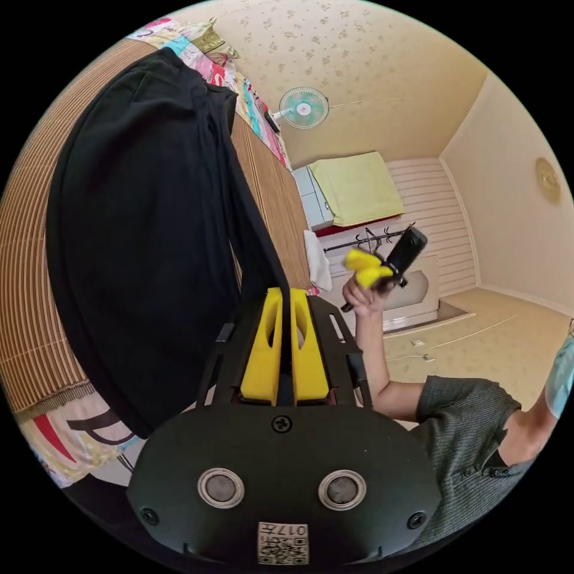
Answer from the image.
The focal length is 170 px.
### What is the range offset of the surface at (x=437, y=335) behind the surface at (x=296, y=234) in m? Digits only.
0.44

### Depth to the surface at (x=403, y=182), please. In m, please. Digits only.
2.16

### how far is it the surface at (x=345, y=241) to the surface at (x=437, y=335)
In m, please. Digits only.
1.93

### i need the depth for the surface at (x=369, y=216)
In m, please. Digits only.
2.21

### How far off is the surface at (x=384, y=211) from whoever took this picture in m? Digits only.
2.17

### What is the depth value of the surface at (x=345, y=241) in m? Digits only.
2.62

